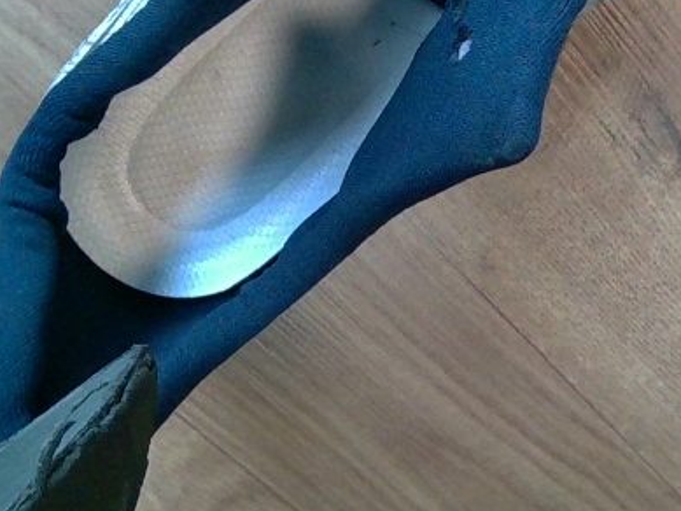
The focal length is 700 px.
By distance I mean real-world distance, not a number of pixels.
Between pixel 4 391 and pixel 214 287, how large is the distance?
0.200ft

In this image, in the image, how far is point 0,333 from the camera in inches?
4.51

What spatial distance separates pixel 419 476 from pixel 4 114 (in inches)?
7.38

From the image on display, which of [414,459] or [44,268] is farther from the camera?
[414,459]

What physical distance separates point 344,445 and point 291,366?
0.122 feet

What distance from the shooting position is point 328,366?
0.809 ft

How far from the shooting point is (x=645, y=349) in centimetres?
24.2

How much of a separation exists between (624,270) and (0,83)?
20.6cm

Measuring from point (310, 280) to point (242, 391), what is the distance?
5.25 inches

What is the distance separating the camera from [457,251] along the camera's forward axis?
0.754 feet

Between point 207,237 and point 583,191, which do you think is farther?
point 583,191

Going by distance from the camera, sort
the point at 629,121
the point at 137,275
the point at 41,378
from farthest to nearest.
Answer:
the point at 629,121 → the point at 137,275 → the point at 41,378

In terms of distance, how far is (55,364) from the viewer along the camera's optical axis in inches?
4.92

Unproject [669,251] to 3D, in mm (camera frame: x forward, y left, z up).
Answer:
(227, -111, 1)

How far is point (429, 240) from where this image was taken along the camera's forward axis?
0.23 metres

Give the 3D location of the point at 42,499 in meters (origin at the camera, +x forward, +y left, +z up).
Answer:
(0.073, 0.030, -0.024)

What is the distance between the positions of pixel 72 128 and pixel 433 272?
0.452 feet

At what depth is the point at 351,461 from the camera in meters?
0.26

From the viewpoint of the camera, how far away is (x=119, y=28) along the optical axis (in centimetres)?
11.4

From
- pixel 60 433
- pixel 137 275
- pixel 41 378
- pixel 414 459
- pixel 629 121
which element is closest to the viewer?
pixel 60 433

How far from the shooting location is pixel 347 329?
0.24 metres

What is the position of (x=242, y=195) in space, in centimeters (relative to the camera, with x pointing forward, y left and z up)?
(17.4, 2.4, 1.5)

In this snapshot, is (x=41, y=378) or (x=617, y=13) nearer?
(x=41, y=378)
